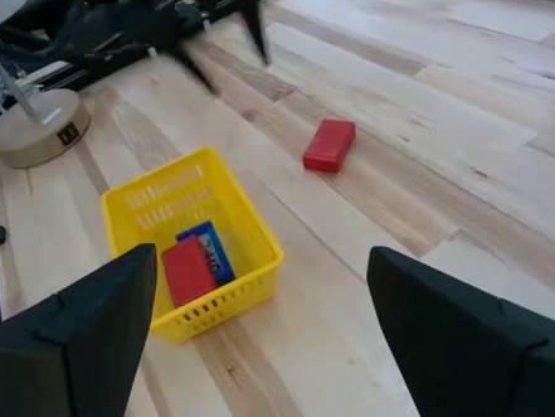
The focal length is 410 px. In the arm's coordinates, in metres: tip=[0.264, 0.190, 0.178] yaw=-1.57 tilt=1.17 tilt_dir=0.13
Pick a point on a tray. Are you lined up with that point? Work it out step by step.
Tray: at (254, 284)
Spot straight below the gripper: below the image
Gap right in the image: about -0.033 m
Gap up in the image: about 0.093 m
Image right, in the arm's axes = (cos(yaw), sin(yaw)) = (cos(-1.57), sin(-1.57)) = (0.001, -1.000)
Image up, in the arm's axes = (-sin(yaw), cos(yaw)) = (1.000, 0.001)
Move = gap right * image right + gap up * image up = -0.033 * (0.001, -1.000) + 0.093 * (1.000, 0.001) = (0.093, 0.033) m
Target = tip + move = (0.264, 0.190) + (0.093, 0.033) = (0.357, 0.223) m
Distance to move = sqrt(0.093^2 + 0.033^2) = 0.099 m
Lined up (within 0.02 m)? 0.099 >= 0.02, so no
